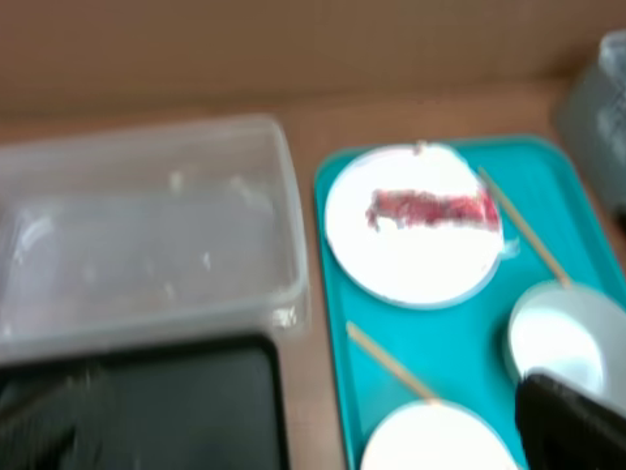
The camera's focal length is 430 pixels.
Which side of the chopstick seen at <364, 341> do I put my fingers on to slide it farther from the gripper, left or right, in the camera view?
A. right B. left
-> B
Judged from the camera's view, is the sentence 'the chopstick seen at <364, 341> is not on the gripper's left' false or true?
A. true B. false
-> A
